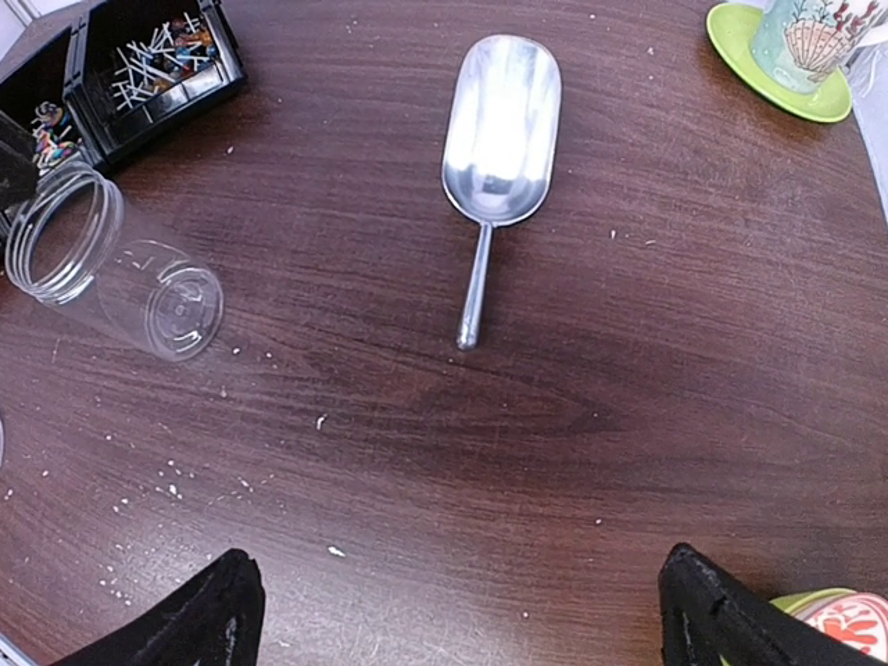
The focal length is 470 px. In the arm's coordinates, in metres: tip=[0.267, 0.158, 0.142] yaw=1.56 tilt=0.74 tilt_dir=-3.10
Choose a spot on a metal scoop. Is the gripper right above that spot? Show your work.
Metal scoop: pixel (501, 131)
Going straight down, the gripper lands at: (471, 526)
Error right in the image ≈ 0.023 m
Error up in the image ≈ 0.195 m
Image right, in the arm's axes = (cos(yaw), sin(yaw)) = (cos(1.56), sin(1.56)) = (0.011, 1.000)
Image up, in the arm's axes = (-sin(yaw), cos(yaw)) = (-1.000, 0.011)
Move = error right · image right + error up · image up = 0.023 · (0.011, 1.000) + 0.195 · (-1.000, 0.011) = (-0.195, 0.025) m
Target = tip + move = (0.267, 0.158) + (-0.195, 0.025) = (0.072, 0.183) m
Distance to move = √((-0.195)² + 0.025²) = 0.197 m
Lined up (within 0.02 m)? 0.197 ≥ 0.02, so no
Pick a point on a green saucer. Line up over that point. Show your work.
Green saucer: pixel (749, 64)
Going straight down, the gripper lands at: (471, 526)
Error right in the image ≈ 0.249 m
Error up in the image ≈ 0.328 m
Image right, in the arm's axes = (cos(yaw), sin(yaw)) = (cos(1.56), sin(1.56)) = (0.011, 1.000)
Image up, in the arm's axes = (-sin(yaw), cos(yaw)) = (-1.000, 0.011)
Move = error right · image right + error up · image up = 0.249 · (0.011, 1.000) + 0.328 · (-1.000, 0.011) = (-0.325, 0.253) m
Target = tip + move = (0.267, 0.158) + (-0.325, 0.253) = (-0.058, 0.411) m
Distance to move = √((-0.325)² + 0.253²) = 0.412 m
Lined up before moving (within 0.02 m)? 0.412 ≥ 0.02, so no
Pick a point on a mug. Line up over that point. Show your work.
Mug: pixel (813, 35)
Going straight down, the gripper lands at: (471, 526)
Error right in the image ≈ 0.275 m
Error up in the image ≈ 0.305 m
Image right, in the arm's axes = (cos(yaw), sin(yaw)) = (cos(1.56), sin(1.56)) = (0.011, 1.000)
Image up, in the arm's axes = (-sin(yaw), cos(yaw)) = (-1.000, 0.011)
Move = error right · image right + error up · image up = 0.275 · (0.011, 1.000) + 0.305 · (-1.000, 0.011) = (-0.302, 0.278) m
Target = tip + move = (0.267, 0.158) + (-0.302, 0.278) = (-0.035, 0.436) m
Distance to move = √((-0.302)² + 0.278²) = 0.410 m
Lined up before moving (within 0.02 m)? 0.410 ≥ 0.02, so no
